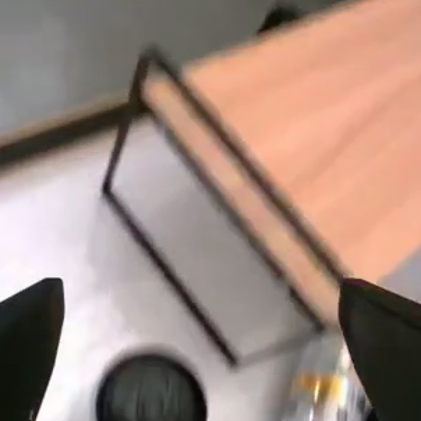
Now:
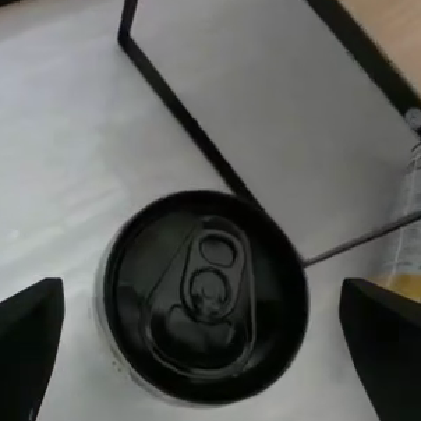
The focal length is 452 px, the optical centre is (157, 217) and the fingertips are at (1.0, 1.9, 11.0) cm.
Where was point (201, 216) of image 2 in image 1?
[150, 363]
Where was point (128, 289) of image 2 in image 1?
[109, 402]
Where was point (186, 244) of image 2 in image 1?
[140, 380]
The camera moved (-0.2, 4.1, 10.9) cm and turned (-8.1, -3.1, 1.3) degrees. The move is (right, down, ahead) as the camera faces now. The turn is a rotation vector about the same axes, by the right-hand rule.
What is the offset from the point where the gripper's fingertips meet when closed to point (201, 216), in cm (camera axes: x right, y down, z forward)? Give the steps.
Match in image 1: (150, 363)
Lens distortion: small
Corrected for the turn = (150, 363) rotated by (8.1, 3.1, -1.3) degrees = (177, 295)
Disparity in y = 295 - 216 = 79 px
Pixels from centre = 295 - 217 = 78 px
Depth = (focal length · move down - pixels from centre · move ahead) / disparity = (452 · 4.1 - 78 · 10.9) / 79 = (1853.2 - 850.2) / 79 = 1003 / 79 = 12.7 cm
Right of the camera = (x - centre x) · depth / focal length = (201 - 157) · 12.7 / 452 = 1.2 cm
Down from the camera = (y - centre y) · depth / focal length = (216 - 217) · 12.7 / 452 = 0.0 cm
From the fingertips = (right, down, depth) - fingertips = (1.2, 0.0, 12.7) - (1.0, 1.9, 11.0) = (0.2, -1.9, 1.7) cm
Would closing now pinch that exact spot? no
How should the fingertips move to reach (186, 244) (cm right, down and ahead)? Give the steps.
Match in image 1: (140, 380)
Lens distortion: small
Corrected for the turn = (140, 380) rotated by (8.1, 3.1, -1.3) degrees = (168, 311)
Disparity in y = 311 - 244 = 67 px
Pixels from centre = 311 - 217 = 94 px
Depth = (focal length · move down - pixels from centre · move ahead) / disparity = (452 · 4.1 - 94 · 10.9) / 67 = (1853.2 - 1024.6) / 67 = 828.6 / 67 = 12.4 cm
Right of the camera = (x - centre x) · depth / focal length = (186 - 157) · 12.4 / 452 = 0.8 cm
Down from the camera = (y - centre y) · depth / focal length = (244 - 217) · 12.4 / 452 = 0.7 cm
From the fingertips = (right, down, depth) - fingertips = (0.8, 0.7, 12.4) - (1.0, 1.9, 11.0) = (-0.2, -1.2, 1.4) cm
Would closing now pinch that exact spot? no
